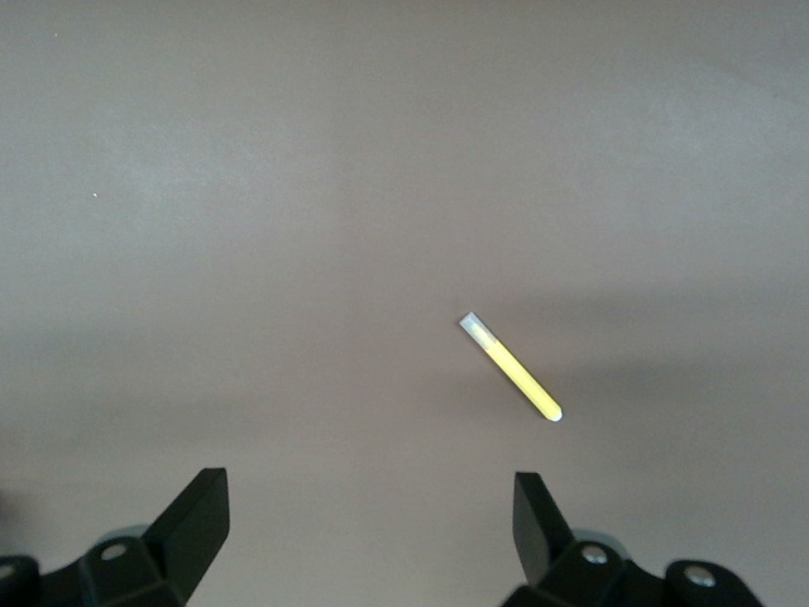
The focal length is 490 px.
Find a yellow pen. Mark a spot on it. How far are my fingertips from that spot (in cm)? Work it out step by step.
Where the fingertips would meet: at (375, 483), depth ≈ 16.4 cm
Yellow pen: at (511, 368), depth ≈ 45.2 cm
Forward = object depth - fingertip depth = 45.2 - 16.4 = 28.8 cm
Right of the fingertips ≈ 10.7 cm
Down from the fingertips ≈ -0.1 cm
Straight-line distance = √(forward² + right² + down²) = √(28.8² + 10.7² + (-0.1)²) = 30.7 cm
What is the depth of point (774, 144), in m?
0.429
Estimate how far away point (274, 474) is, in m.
0.476
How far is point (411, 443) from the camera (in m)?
0.472
